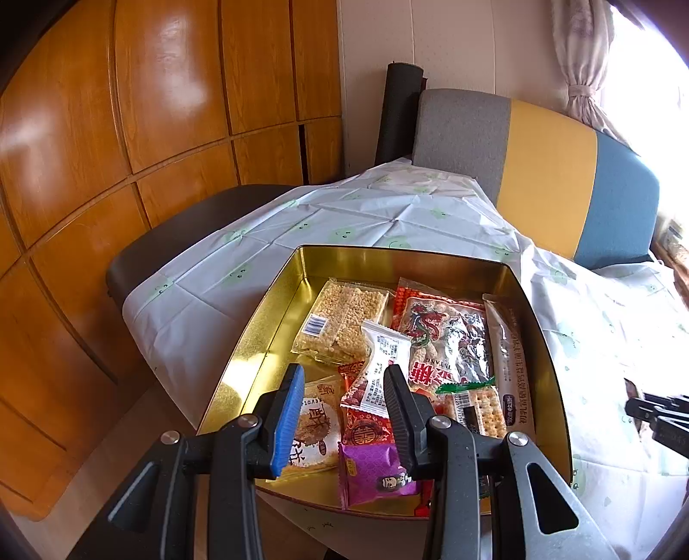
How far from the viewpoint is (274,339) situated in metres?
0.282

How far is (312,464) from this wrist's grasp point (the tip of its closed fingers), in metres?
0.088

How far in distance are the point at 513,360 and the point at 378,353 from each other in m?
0.139

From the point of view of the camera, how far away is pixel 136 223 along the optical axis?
1.874ft

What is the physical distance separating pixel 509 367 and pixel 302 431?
19.5 centimetres

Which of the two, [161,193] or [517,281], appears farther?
[161,193]

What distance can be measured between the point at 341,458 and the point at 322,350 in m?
0.111

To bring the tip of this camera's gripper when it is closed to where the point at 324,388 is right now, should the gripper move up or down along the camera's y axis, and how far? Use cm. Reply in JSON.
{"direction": "down", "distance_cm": 3.8}

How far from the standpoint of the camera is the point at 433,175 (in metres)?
0.765

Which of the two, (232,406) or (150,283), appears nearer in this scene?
(232,406)

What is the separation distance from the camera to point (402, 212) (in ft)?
1.660

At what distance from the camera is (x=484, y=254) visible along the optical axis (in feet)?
1.276

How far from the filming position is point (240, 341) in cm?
21.4

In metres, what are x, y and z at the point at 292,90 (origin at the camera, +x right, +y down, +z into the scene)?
(-0.214, -0.901, 0.856)

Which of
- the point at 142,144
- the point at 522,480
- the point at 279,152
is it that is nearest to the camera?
the point at 522,480

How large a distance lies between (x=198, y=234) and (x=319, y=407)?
0.498 meters

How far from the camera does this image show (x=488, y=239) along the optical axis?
42.4 cm

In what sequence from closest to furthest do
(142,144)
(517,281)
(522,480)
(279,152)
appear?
(522,480) → (517,281) → (142,144) → (279,152)

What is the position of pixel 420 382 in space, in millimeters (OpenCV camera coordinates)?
(68, 70, 215)

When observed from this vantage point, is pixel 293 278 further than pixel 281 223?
No

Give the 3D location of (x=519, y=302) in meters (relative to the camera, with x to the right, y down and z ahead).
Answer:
(0.198, 0.001, 0.247)

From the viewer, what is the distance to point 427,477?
0.202ft

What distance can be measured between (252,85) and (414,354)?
3.405 ft

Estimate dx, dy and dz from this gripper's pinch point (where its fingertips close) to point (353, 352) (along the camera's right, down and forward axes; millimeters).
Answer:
(11, 13, 110)

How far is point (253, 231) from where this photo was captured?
0.488 meters

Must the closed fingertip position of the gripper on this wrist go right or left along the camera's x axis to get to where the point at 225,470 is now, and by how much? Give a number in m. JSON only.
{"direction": "left", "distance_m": 0.030}

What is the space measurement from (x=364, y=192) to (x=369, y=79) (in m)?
0.972
